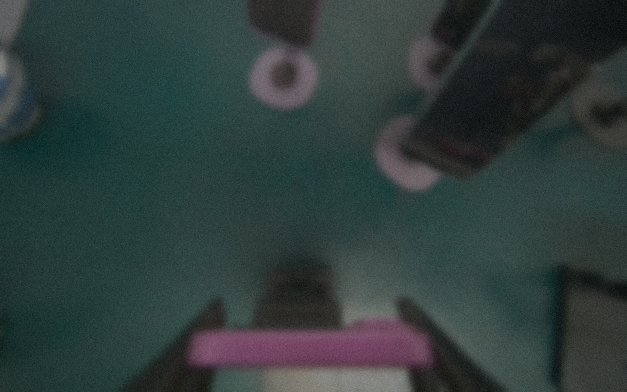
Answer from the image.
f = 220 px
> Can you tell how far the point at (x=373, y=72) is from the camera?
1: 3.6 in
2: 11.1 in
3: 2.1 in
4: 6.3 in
2
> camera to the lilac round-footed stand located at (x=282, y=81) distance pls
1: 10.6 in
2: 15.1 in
1
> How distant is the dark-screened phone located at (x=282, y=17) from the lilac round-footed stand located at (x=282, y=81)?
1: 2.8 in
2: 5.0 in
1
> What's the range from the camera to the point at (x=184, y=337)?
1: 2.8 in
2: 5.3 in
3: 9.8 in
1
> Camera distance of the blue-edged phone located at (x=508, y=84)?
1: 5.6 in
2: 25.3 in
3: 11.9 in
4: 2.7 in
1
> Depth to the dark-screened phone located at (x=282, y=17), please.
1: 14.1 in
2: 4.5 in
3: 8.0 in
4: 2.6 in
3
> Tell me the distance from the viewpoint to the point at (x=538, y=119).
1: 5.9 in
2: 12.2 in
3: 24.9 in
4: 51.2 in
1
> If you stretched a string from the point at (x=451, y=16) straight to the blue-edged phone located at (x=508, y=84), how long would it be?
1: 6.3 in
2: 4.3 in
2
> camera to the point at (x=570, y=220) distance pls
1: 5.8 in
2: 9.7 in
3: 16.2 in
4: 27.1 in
2
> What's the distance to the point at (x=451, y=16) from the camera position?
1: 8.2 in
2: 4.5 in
1
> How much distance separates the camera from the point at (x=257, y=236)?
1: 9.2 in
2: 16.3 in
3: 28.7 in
1
